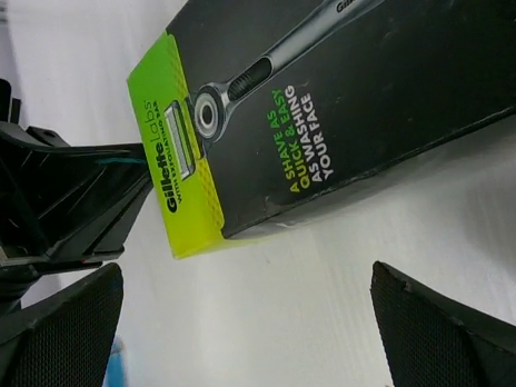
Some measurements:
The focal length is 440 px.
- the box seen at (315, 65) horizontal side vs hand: right
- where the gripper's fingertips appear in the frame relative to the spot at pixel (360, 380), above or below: above
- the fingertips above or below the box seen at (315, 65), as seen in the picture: below
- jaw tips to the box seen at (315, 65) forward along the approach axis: 44 millimeters
